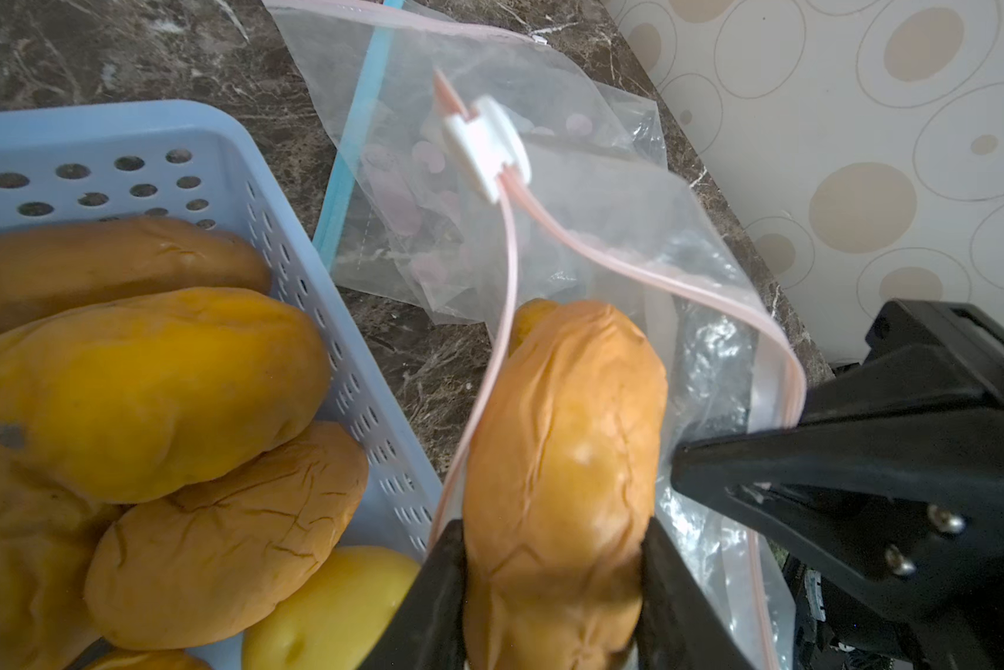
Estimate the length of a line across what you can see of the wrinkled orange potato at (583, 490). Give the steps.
True size ≈ 4.0 cm
Opposite edges: (465, 477), (655, 498)
Apparent size = sqrt((655 - 465)^2 + (498 - 477)^2) = 191 px
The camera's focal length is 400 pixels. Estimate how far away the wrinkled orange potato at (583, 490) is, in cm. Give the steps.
Depth = focal length * true size / apparent size = 400 * 4.0 / 191 = 8.4 cm
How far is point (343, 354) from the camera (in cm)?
15.9
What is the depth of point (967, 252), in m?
0.435
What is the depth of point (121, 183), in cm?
15.1
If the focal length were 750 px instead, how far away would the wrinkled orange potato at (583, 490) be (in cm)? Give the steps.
Depth = focal length * true size / apparent size = 750 * 4.0 / 191 = 15.7 cm
